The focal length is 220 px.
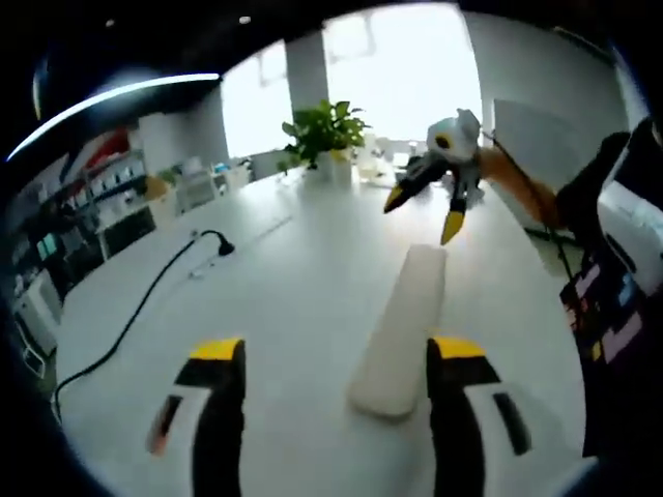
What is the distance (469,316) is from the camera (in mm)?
206

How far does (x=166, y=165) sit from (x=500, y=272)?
16.874 ft

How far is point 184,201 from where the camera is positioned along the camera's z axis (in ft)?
7.014

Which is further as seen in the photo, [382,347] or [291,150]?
[291,150]

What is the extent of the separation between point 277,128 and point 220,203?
2.664 m

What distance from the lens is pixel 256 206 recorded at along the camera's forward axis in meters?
0.680

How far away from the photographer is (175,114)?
3.085 metres

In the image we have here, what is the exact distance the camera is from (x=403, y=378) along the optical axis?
0.146 metres

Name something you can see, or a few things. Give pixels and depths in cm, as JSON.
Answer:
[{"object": "small stand", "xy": [221, 246], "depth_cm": 39.1}, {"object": "potted plant", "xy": [325, 130], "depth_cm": 82.3}, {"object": "white table", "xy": [289, 281], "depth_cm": 30.6}]

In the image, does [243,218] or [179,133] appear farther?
[179,133]

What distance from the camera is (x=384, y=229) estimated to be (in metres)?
0.429

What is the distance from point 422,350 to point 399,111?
2520 millimetres

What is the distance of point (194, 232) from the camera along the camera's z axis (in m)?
0.332

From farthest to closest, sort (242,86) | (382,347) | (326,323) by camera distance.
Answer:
(242,86) → (326,323) → (382,347)

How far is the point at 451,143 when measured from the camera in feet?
0.802

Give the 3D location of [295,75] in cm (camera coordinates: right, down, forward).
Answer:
(-58.3, -235.0, 226.6)

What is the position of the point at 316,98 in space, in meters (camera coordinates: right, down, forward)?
(-0.281, -1.908, 2.347)

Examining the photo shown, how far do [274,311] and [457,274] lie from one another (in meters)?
0.254
